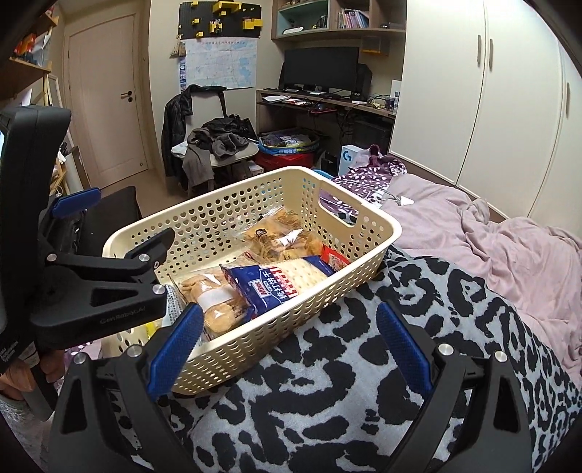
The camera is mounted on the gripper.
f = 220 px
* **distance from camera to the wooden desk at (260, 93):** 1.862 meters
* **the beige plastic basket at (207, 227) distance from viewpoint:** 0.283 meters
